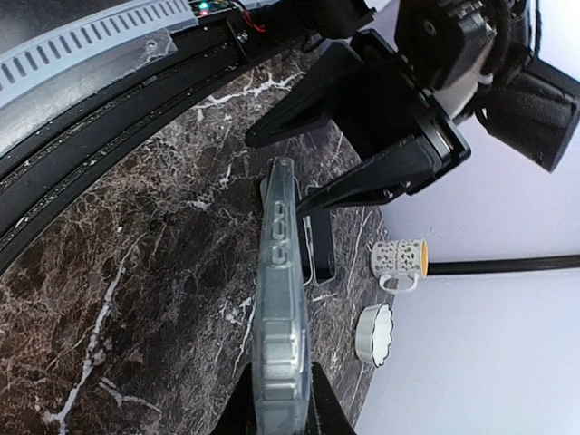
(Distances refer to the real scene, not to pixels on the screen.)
**How far off is pixel (319, 193) from pixel (70, 223)?**
The vector from pixel (70, 223) to pixel (319, 193) has a length of 178 millimetres.

**Camera-to-pixel (475, 38) range?**
The distance between the camera and pixel (475, 38) comes out to 83 millimetres.

**Estimate the true distance between pixel (179, 51) and pixel (528, 56).**
The segment joining pixel (179, 51) and pixel (528, 56) has a length of 314 millimetres.

**Please tell me the depth of pixel (319, 193) as seen from the camera.**
Pixel (319, 193) is at a depth of 151 millimetres.

**From the camera, how far is pixel (528, 56)?**
Along the camera's viewing axis, pixel (528, 56) is 153 millimetres out.

**what depth is pixel (27, 293) at**
Along the camera's viewing axis, pixel (27, 293) is 159 millimetres out.

**Looking at this photo, what's the depth of pixel (179, 51)?**
Relative to the camera, pixel (179, 51) sits at a depth of 277 millimetres.

**Along the viewing direction, how far away is pixel (152, 159)?**
Pixel (152, 159) lies at roughly 254 millimetres from the camera.

